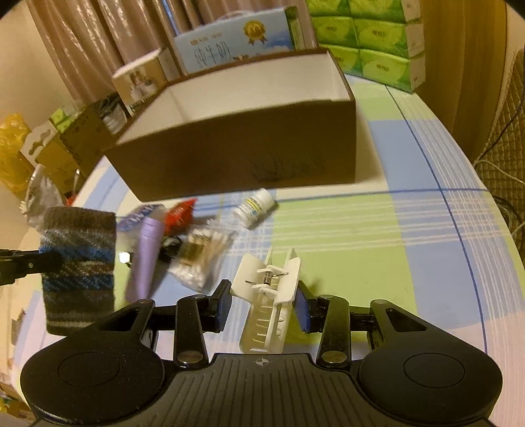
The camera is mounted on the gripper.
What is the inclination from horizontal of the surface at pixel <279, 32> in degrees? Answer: 89 degrees
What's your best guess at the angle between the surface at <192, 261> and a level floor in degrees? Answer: 7 degrees
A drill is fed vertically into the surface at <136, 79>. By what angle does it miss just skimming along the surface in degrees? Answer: 0 degrees
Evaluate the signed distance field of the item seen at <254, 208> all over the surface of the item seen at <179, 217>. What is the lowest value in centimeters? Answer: 4.9 centimeters
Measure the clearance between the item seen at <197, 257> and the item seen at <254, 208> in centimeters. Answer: 1.7 centimeters
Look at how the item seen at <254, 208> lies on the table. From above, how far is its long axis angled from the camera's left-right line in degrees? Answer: 39 degrees
